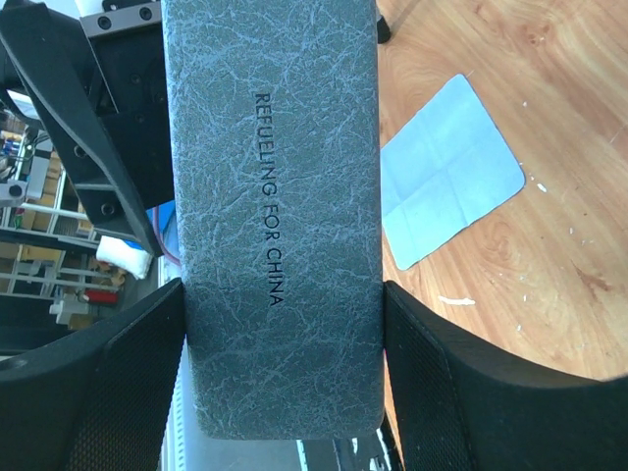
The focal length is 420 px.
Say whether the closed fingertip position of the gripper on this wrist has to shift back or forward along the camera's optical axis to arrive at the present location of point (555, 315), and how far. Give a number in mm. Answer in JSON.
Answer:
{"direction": "forward", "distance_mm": 132}

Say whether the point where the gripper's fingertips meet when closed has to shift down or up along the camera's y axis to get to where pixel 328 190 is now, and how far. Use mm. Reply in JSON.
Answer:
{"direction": "up", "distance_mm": 32}

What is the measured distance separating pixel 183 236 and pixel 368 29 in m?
0.084

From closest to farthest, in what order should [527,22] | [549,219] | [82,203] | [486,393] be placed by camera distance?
[486,393]
[82,203]
[549,219]
[527,22]

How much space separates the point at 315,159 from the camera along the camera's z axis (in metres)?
0.129

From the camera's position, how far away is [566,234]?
0.934 ft

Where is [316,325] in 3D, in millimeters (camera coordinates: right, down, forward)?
(1, 28, 134)

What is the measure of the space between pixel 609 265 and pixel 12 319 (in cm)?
515.1

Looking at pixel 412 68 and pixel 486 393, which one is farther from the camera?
pixel 412 68

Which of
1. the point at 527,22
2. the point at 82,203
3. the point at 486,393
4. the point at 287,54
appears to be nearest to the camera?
the point at 486,393

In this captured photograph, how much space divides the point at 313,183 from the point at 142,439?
82 millimetres

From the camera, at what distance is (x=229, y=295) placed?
5.18 inches

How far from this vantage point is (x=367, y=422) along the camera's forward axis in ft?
0.453

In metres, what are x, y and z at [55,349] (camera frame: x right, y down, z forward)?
(-0.052, 0.023, 0.083)

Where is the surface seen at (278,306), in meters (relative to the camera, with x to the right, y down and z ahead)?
(-0.011, 0.022, 0.132)

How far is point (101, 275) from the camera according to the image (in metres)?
4.573

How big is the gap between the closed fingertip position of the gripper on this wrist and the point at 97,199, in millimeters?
115

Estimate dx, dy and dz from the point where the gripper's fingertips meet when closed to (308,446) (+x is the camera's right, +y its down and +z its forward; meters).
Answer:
(0.004, 0.207, 0.301)

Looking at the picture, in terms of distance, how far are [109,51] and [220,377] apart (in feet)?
0.554

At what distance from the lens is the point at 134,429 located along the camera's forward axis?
0.094 meters

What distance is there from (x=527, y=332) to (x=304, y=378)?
218 millimetres

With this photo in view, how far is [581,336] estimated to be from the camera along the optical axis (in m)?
0.266

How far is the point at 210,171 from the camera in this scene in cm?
12.8

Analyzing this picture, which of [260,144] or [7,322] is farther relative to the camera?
[7,322]

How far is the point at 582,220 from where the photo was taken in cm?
27.8

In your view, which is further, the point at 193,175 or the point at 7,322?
the point at 7,322

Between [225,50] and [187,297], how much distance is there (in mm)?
75
